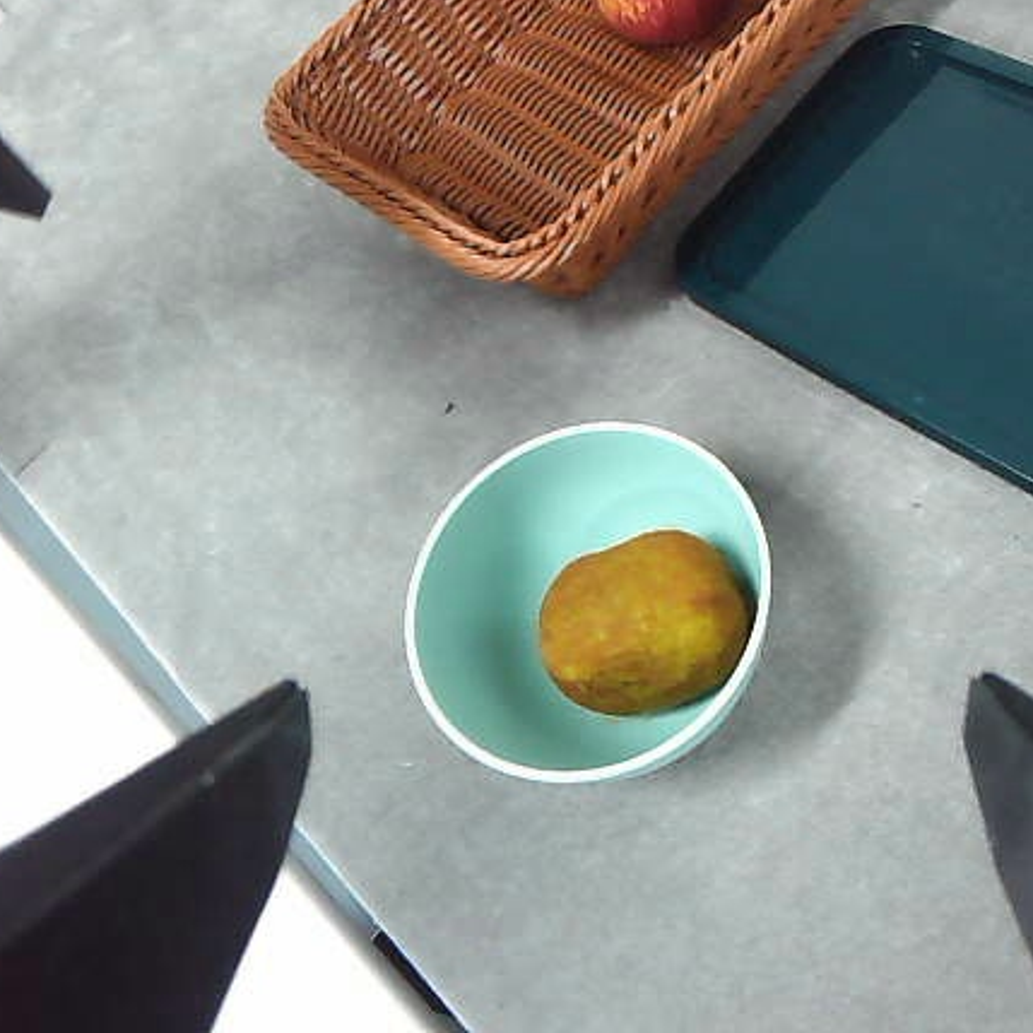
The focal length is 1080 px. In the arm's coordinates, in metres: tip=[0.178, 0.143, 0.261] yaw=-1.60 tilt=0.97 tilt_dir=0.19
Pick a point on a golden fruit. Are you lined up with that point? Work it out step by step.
Golden fruit: at (648, 622)
Going straight down, the gripper lands at: (880, 982)
Error right in the picture ≈ -0.055 m
Error up in the picture ≈ 0.096 m
Picture right, in the arm's axes = (cos(yaw), sin(yaw)) = (cos(-1.60), sin(-1.60)) = (-0.029, -1.000)
Picture up, in the arm's axes = (-sin(yaw), cos(yaw)) = (1.000, -0.029)
Move = error right * picture right + error up * picture up = -0.055 * (-0.029, -1.000) + 0.096 * (1.000, -0.029) = (0.098, 0.052) m
Goal = tip + move = (0.178, 0.143) + (0.098, 0.052) = (0.276, 0.195) m
Length of the move = sqrt(0.098^2 + 0.052^2) = 0.111 m
Lined up (within 0.02 m)? 0.111 >= 0.02, so no
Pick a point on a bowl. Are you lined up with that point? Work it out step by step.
Bowl: at (477, 598)
Going straight down, the gripper lands at: (880, 982)
Error right in the picture ≈ -0.125 m
Error up in the picture ≈ 0.123 m
Picture right, in the arm's axes = (cos(yaw), sin(yaw)) = (cos(-1.60), sin(-1.60)) = (-0.029, -1.000)
Picture up, in the arm's axes = (-sin(yaw), cos(yaw)) = (1.000, -0.029)
Move = error right * picture right + error up * picture up = -0.125 * (-0.029, -1.000) + 0.123 * (1.000, -0.029) = (0.127, 0.121) m
Goal = tip + move = (0.178, 0.143) + (0.127, 0.121) = (0.305, 0.264) m
Length of the move = sqrt(0.127^2 + 0.121^2) = 0.175 m
Lined up (within 0.02 m)? 0.175 >= 0.02, so no
